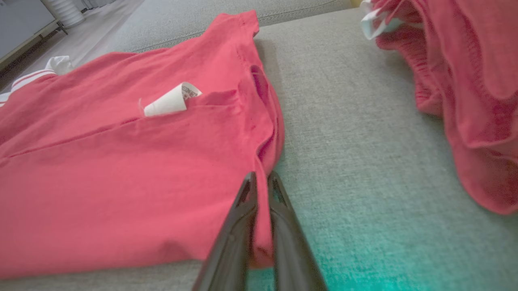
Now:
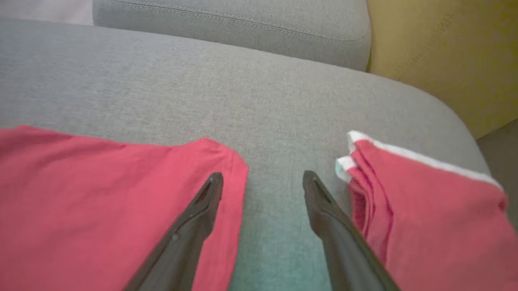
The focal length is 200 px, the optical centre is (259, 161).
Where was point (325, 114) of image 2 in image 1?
[333, 29]
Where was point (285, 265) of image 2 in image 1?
[356, 137]
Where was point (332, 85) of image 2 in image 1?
[329, 16]
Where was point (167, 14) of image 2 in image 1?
[166, 46]
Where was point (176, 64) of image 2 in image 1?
hidden
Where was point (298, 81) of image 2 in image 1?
[295, 24]
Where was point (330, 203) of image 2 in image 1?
on the gripper
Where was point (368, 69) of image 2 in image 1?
hidden
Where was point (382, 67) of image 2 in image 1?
hidden
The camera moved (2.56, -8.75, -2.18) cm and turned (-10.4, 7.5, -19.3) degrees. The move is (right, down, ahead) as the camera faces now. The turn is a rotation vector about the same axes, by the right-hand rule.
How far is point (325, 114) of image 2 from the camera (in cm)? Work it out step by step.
In image 1: (333, 29)
Lens distortion: small
Without the rotation = (333, 29) rotated by (10.4, -7.5, 19.3) degrees = (361, 12)
Parallax in y = 12 - 114 = -102 px
Pixels from centre = 12 - 161 = -149 px
Depth = (focal length * move down - pixels from centre * move ahead) / parallax = (200 * (-8.75) - (-149) * (-2.18)) / (-102) = (-1750 - 324.82) / (-102) = -2074.82 / (-102) = 20.3 cm
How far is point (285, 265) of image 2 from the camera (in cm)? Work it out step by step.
In image 1: (356, 137)
Lens distortion: small
Without the rotation = (356, 137) rotated by (10.4, -7.5, 19.3) degrees = (336, 131)
Parallax in y = 131 - 265 = -134 px
Pixels from centre = 131 - 161 = -30 px
Depth = (focal length * move down - pixels from centre * move ahead) / parallax = (200 * (-8.75) - (-30) * (-2.18)) / (-134) = (-1750 - 65.4) / (-134) = -1815.4 / (-134) = 13.5 cm
